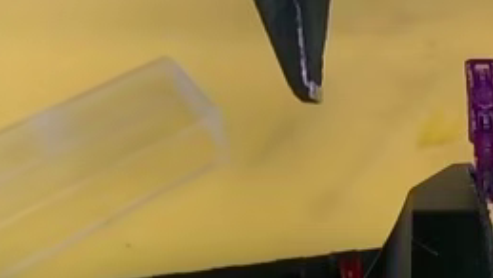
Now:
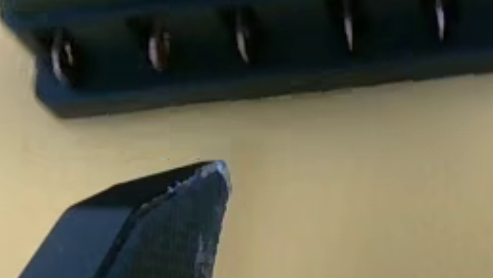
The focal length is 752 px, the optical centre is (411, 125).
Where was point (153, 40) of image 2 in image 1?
out of view
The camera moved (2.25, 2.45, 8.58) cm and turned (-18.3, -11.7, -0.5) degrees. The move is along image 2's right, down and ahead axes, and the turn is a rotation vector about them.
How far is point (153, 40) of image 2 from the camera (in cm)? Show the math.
In image 1: out of view, so can't triangulate
Depth by eye: about 11.5 cm
